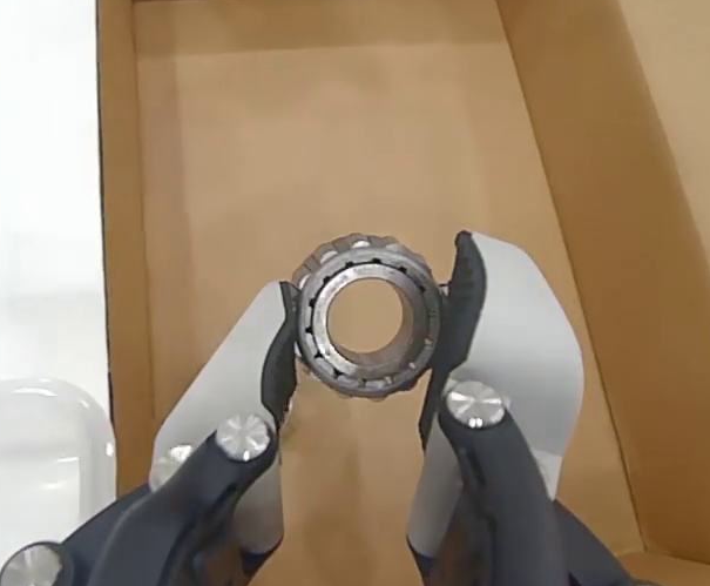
Q1. What's the range from the camera to the bearing near (x=370, y=327)? No need to be exact. Tell me briefly.
A1. It's roughly 24 centimeters from the lens.

Q2. What's the range from the camera to the spot at (x=343, y=49)? No need to be exact. Tell me briefly.
A2. It's roughly 28 centimeters from the lens.

Q3. What's the range from the camera to the box near (x=336, y=75)? No need to be exact. Tell me briefly.
A3. It's roughly 28 centimeters from the lens.

Q4. What's the range from the camera to the spot at (x=169, y=92)? No need to be exact. Tell me briefly.
A4. It's roughly 27 centimeters from the lens.

Q5. What's the range from the camera to the spot at (x=154, y=71)? No need to be exact. Tell me briefly.
A5. It's roughly 27 centimeters from the lens.

Q6. What's the range from the camera to the spot at (x=608, y=203)? No need to be exact. Tell me briefly.
A6. It's roughly 24 centimeters from the lens.

